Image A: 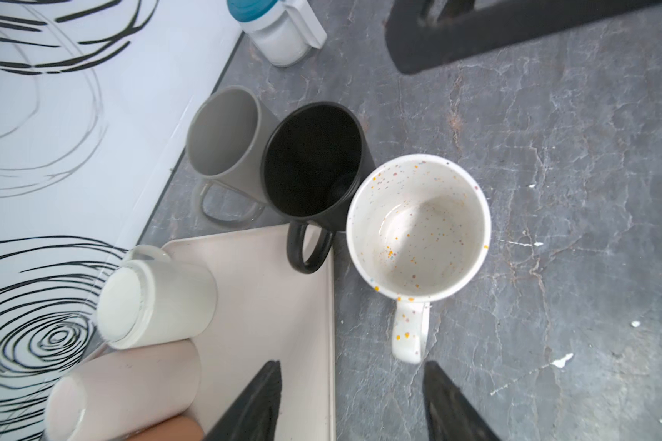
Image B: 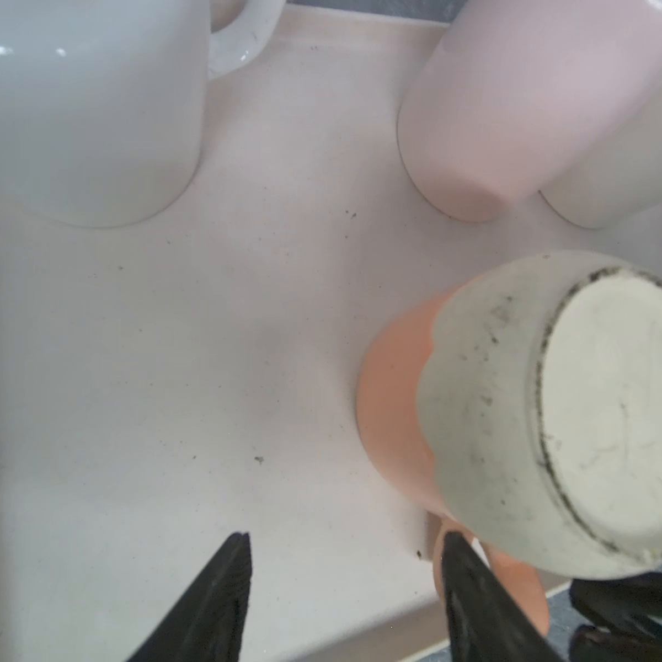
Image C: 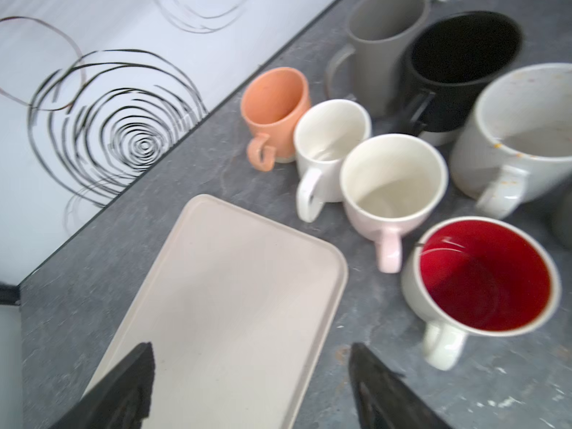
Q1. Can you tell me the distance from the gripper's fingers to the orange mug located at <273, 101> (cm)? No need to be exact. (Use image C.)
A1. 34

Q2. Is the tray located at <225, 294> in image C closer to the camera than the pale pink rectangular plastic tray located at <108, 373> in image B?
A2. No

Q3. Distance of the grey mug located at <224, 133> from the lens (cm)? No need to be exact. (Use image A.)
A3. 24

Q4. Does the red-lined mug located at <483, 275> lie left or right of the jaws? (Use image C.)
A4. right

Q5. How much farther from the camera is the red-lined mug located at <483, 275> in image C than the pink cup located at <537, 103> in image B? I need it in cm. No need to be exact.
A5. 11

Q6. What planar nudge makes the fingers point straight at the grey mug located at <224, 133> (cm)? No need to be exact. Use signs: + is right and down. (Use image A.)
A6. -12, -5

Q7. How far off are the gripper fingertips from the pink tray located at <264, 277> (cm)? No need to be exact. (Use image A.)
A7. 23

